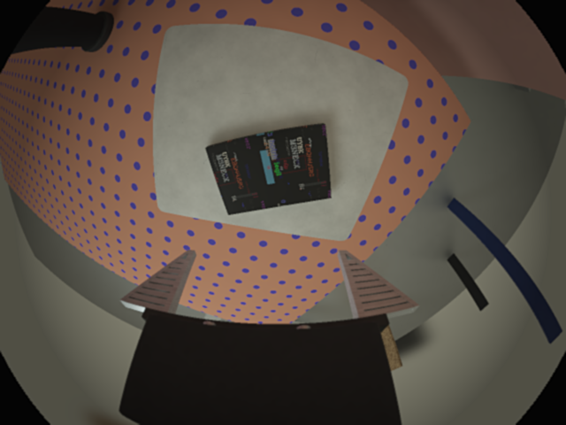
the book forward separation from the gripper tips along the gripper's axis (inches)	8.9
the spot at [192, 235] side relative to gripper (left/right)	left
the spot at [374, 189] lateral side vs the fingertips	right
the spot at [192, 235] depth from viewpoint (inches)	15.8
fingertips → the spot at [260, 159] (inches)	8.9
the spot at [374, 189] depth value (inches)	14.0
